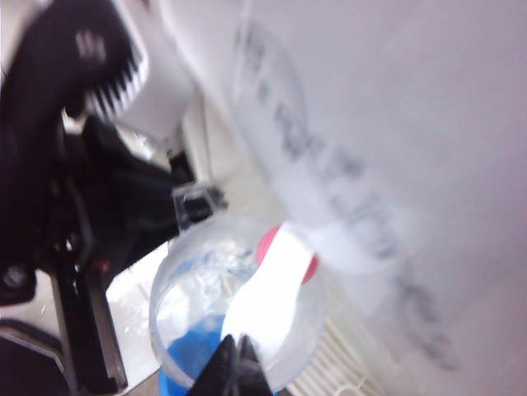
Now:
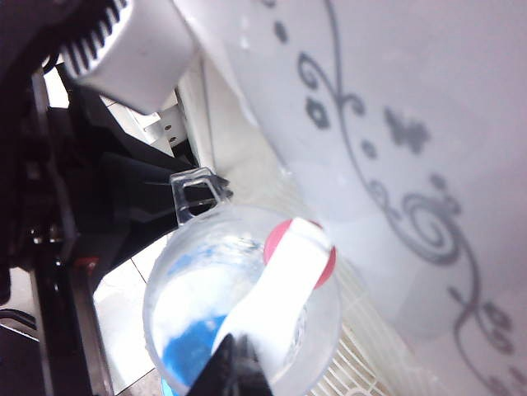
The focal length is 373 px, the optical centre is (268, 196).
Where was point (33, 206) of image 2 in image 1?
[59, 217]
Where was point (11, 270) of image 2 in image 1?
[36, 272]
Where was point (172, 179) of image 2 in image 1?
[173, 191]
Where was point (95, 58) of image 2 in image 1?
[117, 99]
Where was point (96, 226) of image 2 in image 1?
[113, 234]
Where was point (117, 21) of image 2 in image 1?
[135, 71]
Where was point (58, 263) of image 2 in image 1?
[76, 267]
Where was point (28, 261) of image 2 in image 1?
[50, 265]
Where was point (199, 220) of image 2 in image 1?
[198, 228]
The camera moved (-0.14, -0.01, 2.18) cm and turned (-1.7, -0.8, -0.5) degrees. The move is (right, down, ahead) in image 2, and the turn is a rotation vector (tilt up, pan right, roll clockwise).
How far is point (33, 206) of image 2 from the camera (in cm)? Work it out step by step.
In image 1: (59, 217)
Lens distortion: small
With the camera's turn undone = (59, 217) rotated by (1.7, 0.8, 0.5) degrees = (66, 204)
Disparity in x = 66 - 33 = 33 px
Pixels from centre = 66 - 268 = -202 px
Depth = (focal length * move right - pixels from centre * move ahead) / disparity = (373 * (-0.14) - (-202) * 2.18) / 33 = (-52.22 - (-440.36)) / 33 = 388.14 / 33 = 11.8 cm
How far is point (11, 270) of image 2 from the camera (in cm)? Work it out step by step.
In image 1: (36, 272)
Lens distortion: small
With the camera's turn undone = (36, 272) rotated by (1.7, 0.8, 0.5) degrees = (44, 258)
Disparity in x = 44 - 11 = 33 px
Pixels from centre = 44 - 268 = -224 px
Depth = (focal length * move right - pixels from centre * move ahead) / disparity = (373 * (-0.14) - (-224) * 2.18) / 33 = (-52.22 - (-488.32)) / 33 = 436.1 / 33 = 13.2 cm
